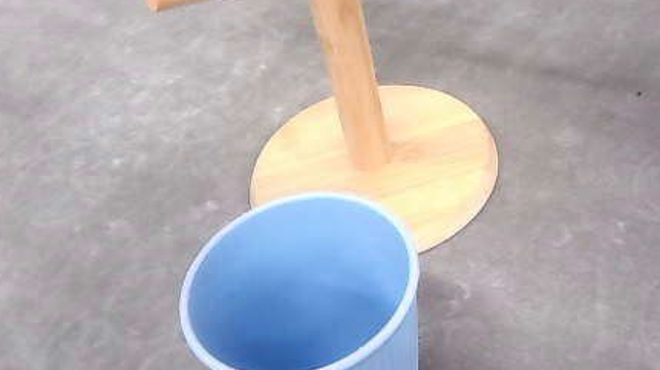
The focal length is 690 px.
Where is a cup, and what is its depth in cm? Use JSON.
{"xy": [299, 305], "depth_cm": 29.3}
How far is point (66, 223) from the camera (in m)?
0.449
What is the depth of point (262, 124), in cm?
48.0
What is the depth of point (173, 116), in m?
0.506
